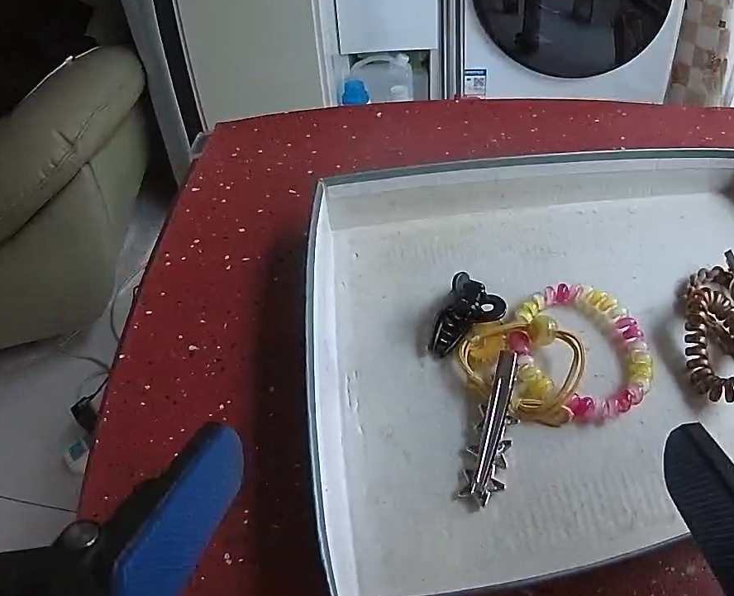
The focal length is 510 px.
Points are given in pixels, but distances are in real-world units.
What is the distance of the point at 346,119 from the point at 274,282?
17.3 cm

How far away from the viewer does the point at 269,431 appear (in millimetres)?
214

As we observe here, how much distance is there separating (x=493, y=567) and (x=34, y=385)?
1100 millimetres

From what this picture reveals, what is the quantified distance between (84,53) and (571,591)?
42.75 inches

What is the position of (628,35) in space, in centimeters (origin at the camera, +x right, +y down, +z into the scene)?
(61.3, -64.2, 99.8)

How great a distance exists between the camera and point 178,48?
2.718 ft

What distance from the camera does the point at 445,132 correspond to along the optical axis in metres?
0.358

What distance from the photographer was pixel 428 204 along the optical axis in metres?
0.280

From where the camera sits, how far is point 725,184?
273 millimetres

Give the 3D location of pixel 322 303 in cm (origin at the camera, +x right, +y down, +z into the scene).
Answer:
(-2.0, 0.3, 23.2)

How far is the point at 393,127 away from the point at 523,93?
934 mm

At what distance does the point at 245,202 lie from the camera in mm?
328

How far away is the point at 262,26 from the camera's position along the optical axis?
79.2cm

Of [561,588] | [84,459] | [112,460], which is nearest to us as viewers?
[561,588]

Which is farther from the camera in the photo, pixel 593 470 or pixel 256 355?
pixel 256 355

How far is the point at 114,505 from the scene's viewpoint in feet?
0.640

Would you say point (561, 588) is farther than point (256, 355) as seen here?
No

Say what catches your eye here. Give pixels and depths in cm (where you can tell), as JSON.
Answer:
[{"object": "brown coil tie", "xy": [719, 352]}, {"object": "silver hair clip", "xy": [490, 441], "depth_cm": 18.4}, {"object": "white tray", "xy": [340, 376], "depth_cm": 22.4}, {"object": "pink-yellow bead bracelet", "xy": [627, 349]}]
